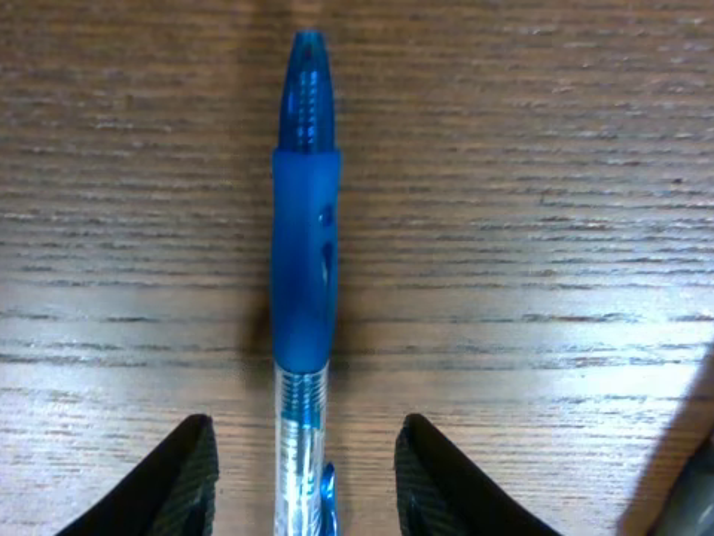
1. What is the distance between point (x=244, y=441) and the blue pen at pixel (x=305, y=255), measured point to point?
2.2 inches or so.
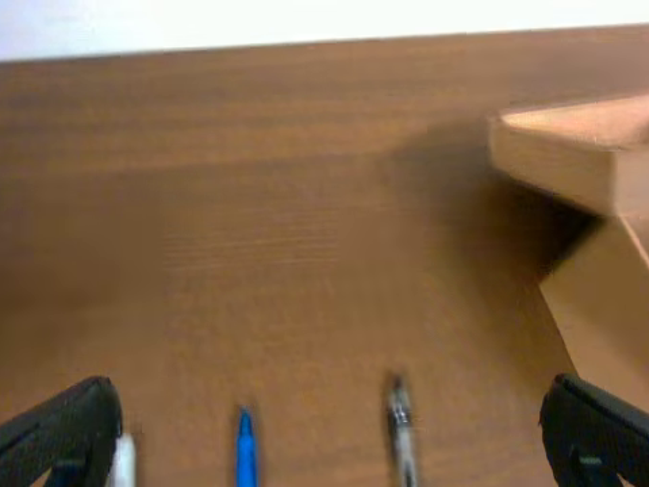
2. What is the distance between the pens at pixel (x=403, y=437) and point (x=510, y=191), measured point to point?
8.6 inches or so.
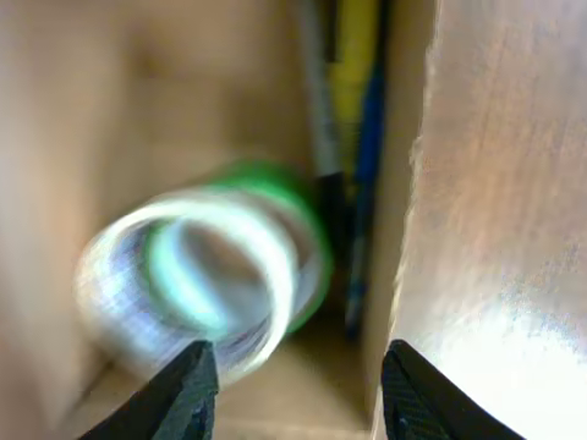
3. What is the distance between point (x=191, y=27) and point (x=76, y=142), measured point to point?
3.8 inches or so.
